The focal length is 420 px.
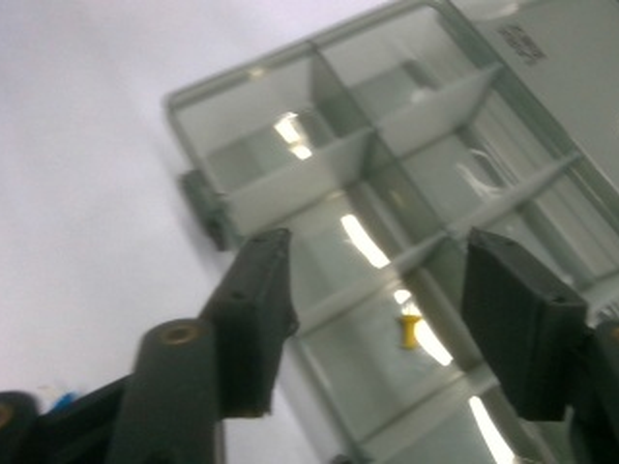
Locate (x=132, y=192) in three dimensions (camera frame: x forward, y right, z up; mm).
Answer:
(194, -79, 18)

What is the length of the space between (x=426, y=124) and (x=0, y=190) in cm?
19.0

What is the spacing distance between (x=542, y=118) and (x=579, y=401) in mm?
133

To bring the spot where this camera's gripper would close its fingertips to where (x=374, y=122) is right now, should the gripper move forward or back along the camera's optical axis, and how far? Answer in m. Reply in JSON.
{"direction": "forward", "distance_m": 0.046}

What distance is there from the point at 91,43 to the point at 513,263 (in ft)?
0.764

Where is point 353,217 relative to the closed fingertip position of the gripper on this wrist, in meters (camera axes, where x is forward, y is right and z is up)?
(0.076, 0.003, 0.013)

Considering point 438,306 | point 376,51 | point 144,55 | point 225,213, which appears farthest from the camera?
point 144,55

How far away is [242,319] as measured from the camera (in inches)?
2.80

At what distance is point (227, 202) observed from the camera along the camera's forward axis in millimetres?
147

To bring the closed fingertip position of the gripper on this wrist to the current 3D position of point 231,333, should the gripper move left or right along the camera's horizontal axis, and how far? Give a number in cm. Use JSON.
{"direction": "left", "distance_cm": 3.0}

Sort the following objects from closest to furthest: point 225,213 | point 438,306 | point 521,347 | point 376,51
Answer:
point 521,347 → point 225,213 → point 438,306 → point 376,51

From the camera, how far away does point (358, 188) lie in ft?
0.628

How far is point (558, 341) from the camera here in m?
0.066

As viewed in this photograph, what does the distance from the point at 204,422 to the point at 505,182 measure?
0.182m

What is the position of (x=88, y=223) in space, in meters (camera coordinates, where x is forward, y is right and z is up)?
(0.190, -0.096, 0.004)

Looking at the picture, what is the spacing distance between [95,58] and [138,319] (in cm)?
13.6

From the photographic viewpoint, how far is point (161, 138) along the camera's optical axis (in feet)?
0.669

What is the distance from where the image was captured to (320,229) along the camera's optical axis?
0.186 metres

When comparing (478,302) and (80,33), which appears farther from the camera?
(80,33)

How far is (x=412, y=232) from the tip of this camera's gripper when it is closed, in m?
0.069

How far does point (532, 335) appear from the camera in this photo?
68mm

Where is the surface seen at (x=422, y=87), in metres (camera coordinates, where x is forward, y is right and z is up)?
(0.210, 0.058, 0.073)

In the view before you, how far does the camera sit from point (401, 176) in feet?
0.508

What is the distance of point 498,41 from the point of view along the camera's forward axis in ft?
0.736

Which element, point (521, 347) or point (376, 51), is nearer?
point (521, 347)

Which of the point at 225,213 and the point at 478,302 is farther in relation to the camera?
the point at 225,213

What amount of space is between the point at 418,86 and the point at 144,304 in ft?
0.541
